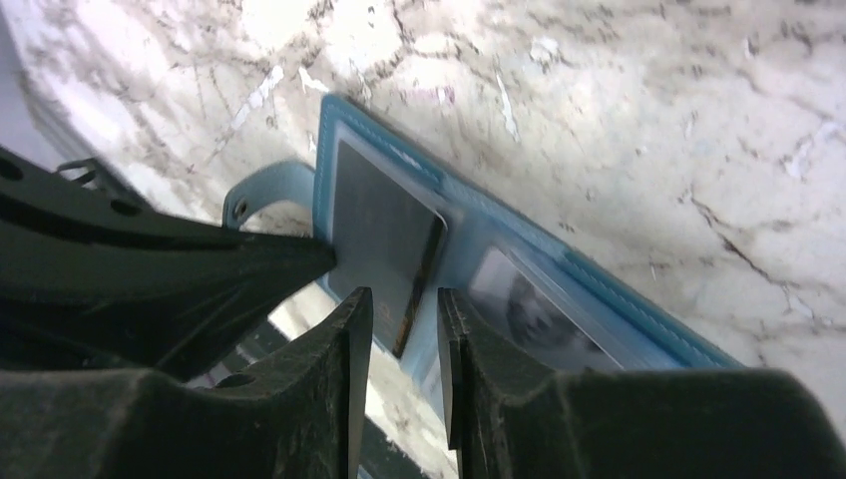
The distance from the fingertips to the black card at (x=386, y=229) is 29 mm.
